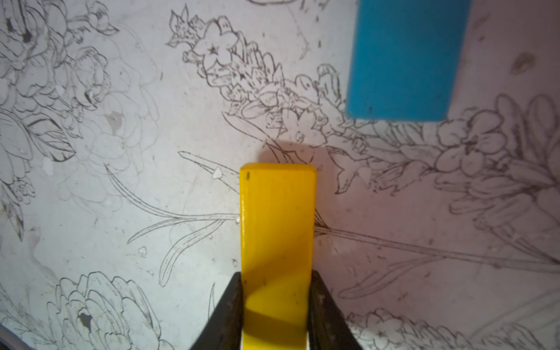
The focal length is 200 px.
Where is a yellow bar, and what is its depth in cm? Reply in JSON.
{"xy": [277, 187], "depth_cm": 7.5}
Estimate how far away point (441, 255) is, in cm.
8.0
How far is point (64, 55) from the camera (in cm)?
11.4
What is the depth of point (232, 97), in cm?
9.2
